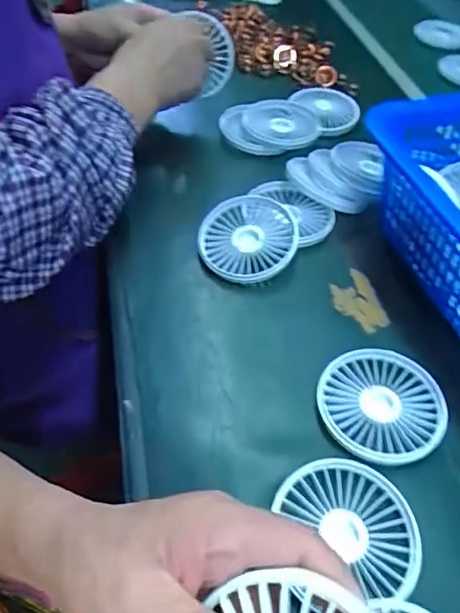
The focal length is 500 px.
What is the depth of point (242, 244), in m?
0.46
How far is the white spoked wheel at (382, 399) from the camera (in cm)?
36.1
